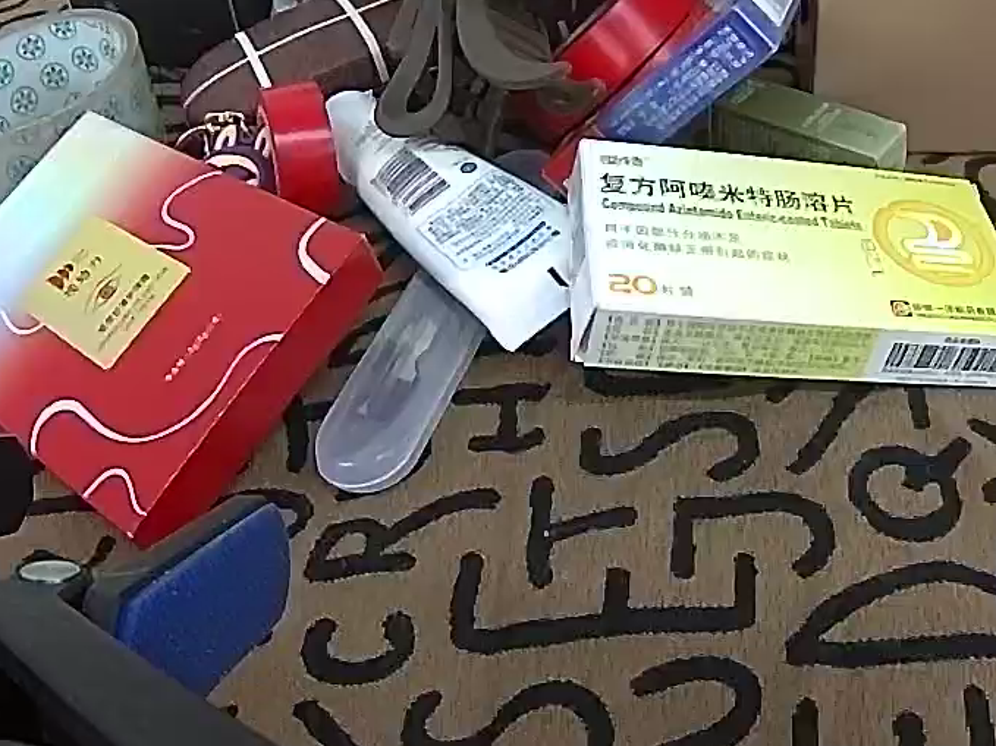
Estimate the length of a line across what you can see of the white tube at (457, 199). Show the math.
True size: about 3.9 cm
Opposite edges: (407, 252), (494, 163)
Size in pixels = sqrt((494 - 407)^2 + (252 - 163)^2) = 124 px
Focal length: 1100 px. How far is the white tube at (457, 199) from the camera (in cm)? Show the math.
Distance = focal length * true size / size in pixels = 1100 * 3.9 / 124 = 34.6 cm
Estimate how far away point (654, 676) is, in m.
0.226
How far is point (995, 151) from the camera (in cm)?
37.3
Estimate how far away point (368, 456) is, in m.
0.275
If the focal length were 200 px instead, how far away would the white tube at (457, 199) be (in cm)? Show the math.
Distance = focal length * true size / size in pixels = 200 * 3.9 / 124 = 6.3 cm
